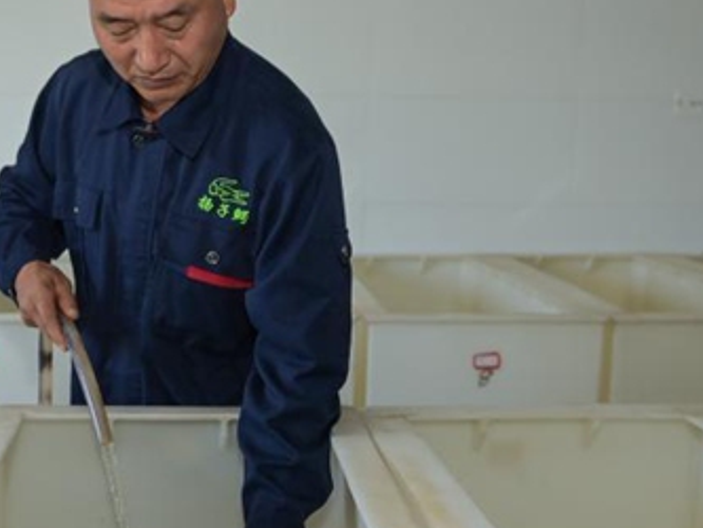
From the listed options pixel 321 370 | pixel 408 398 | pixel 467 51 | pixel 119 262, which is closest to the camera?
pixel 321 370

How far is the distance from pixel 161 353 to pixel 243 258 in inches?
7.8

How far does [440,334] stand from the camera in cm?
194

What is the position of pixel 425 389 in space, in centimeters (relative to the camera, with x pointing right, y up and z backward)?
(13, -24, -196)

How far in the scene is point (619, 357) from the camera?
6.55ft

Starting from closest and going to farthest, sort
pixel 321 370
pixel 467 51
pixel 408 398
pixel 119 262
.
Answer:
pixel 321 370
pixel 119 262
pixel 408 398
pixel 467 51

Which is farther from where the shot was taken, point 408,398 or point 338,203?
point 408,398

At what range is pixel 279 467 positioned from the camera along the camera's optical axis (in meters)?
1.07

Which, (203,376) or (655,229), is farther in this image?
(655,229)

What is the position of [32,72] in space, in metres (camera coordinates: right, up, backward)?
(-0.84, 0.50, -2.67)

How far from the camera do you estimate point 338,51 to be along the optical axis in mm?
2787

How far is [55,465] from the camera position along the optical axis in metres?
1.15

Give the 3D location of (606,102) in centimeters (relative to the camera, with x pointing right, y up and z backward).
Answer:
(66, 42, -293)

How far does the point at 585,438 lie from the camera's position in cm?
128

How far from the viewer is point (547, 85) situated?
2.90 meters

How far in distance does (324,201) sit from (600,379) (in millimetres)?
981

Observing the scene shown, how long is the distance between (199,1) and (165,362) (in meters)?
0.50

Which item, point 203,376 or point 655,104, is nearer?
point 203,376

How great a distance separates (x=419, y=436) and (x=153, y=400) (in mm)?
380

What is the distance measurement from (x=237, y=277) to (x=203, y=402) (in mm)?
226

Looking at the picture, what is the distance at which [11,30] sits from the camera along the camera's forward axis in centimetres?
265

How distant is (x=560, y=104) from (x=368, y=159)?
20.7 inches

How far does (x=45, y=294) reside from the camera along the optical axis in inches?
50.1
